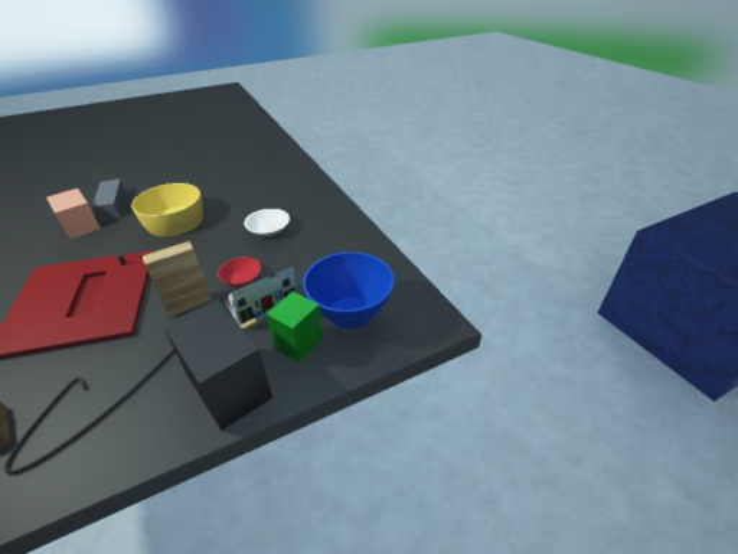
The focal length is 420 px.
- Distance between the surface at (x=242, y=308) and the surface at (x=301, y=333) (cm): 10
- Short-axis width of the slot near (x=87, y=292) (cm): 3
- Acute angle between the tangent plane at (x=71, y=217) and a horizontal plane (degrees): 89
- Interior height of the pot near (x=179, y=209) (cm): 5
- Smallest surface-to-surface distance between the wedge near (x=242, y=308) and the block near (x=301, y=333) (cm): 4
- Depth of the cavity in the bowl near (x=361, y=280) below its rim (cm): 6
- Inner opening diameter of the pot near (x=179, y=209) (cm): 11
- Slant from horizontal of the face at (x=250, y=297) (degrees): 90
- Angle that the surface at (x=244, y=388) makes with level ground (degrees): 90
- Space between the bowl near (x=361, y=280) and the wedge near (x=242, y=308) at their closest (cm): 2
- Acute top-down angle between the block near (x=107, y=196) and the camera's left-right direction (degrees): 71
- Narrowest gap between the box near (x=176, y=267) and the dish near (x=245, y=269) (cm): 2
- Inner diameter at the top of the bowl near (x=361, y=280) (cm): 11
